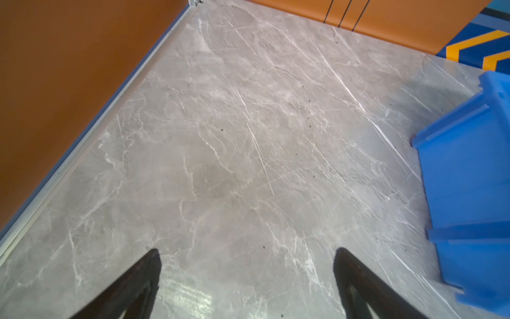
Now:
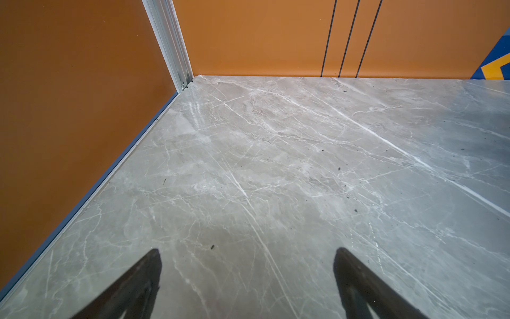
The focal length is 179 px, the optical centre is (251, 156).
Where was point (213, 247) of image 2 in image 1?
[222, 130]
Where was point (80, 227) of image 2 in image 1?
[132, 104]
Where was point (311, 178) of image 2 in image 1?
[289, 103]
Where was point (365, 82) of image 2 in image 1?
[355, 37]
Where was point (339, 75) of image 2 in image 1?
[339, 24]
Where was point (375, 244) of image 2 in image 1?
[313, 143]
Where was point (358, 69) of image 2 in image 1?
[356, 23]
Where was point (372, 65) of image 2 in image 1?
[367, 22]
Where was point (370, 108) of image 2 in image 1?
[348, 62]
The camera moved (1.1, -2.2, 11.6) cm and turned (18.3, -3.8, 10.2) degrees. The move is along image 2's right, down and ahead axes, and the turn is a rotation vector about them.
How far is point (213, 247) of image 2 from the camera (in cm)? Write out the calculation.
Same point in image 1: (222, 130)
Lens distortion: small, but non-square pixels can throw off triangulation
Depth by eye ≈ 17.3 cm
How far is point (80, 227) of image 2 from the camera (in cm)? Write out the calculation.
Same point in image 1: (132, 104)
Lens distortion: small
Without the rotation = (132, 104) rotated by (-18.3, 3.8, -10.2) degrees = (149, 183)
Parallax in x = 149 - 80 = 69 px
Pixels from centre = 149 - 251 = -102 px
Depth = (focal length · move right - pixels from centre · move ahead) / parallax = (179 · 1.1 - (-102) · 11.6) / 69 = (196.9 - (-1183.2)) / 69 = 1380.1 / 69 = 20.0 cm
